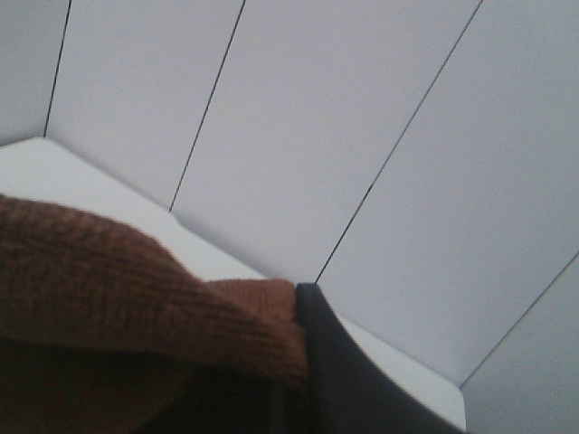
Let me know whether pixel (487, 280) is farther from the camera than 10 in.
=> yes
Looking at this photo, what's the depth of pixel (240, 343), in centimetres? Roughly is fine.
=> approximately 8 cm
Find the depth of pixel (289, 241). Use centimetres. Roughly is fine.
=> approximately 78 cm
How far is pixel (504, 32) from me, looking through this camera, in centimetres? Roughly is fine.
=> approximately 59 cm
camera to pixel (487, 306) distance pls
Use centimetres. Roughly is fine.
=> approximately 74 cm
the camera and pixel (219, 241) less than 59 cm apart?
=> no
